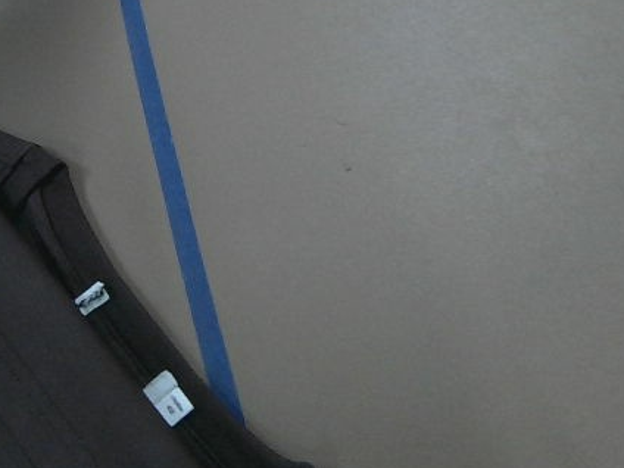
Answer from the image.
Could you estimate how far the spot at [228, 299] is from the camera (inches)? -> It's 10.8 in away.
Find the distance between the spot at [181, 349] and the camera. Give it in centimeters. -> Approximately 26.9 cm.
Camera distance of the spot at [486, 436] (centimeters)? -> Approximately 24.3 cm.
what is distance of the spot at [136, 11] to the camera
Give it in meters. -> Around 0.327 m.
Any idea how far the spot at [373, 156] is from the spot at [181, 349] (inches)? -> Just about 4.4 in.
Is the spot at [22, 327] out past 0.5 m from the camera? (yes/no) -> No
